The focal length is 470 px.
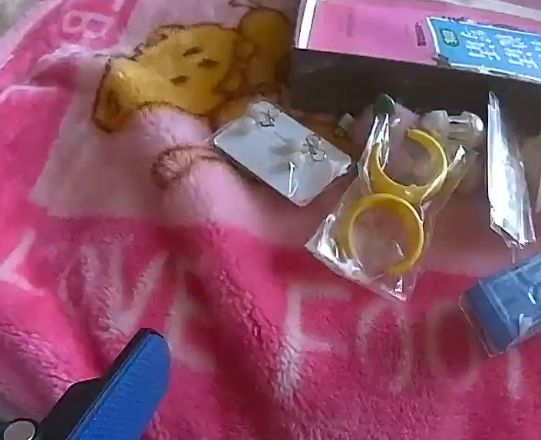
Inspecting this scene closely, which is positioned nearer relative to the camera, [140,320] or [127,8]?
[140,320]

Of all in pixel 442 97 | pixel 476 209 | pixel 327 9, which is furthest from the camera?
pixel 327 9

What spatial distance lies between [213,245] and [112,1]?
0.299 m

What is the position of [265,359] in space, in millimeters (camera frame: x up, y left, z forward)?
(-56, 3, 187)

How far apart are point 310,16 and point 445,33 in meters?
0.108

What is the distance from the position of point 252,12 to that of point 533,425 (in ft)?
1.112

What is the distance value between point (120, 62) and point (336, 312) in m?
0.213

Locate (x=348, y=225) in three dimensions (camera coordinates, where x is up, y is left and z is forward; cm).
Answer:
(-0.2, -3.4, 20.4)

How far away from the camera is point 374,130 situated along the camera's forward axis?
0.229 meters

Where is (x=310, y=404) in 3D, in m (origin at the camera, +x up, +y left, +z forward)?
(-0.074, -0.014, 0.179)

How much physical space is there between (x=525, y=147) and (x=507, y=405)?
0.152 meters

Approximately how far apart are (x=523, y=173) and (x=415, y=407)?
0.132 m

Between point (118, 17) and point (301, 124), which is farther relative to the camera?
point (118, 17)

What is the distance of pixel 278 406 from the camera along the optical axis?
0.591 ft

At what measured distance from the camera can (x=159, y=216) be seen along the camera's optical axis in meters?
0.227

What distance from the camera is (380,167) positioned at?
21.4cm

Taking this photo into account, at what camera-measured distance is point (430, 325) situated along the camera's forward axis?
0.194 metres

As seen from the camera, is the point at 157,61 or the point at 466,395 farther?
the point at 157,61

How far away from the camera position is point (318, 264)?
0.701ft

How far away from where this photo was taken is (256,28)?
33.4 centimetres

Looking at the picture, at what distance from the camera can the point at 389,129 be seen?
0.229 m

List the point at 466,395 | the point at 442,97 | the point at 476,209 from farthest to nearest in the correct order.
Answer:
the point at 442,97, the point at 476,209, the point at 466,395

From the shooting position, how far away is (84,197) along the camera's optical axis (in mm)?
249
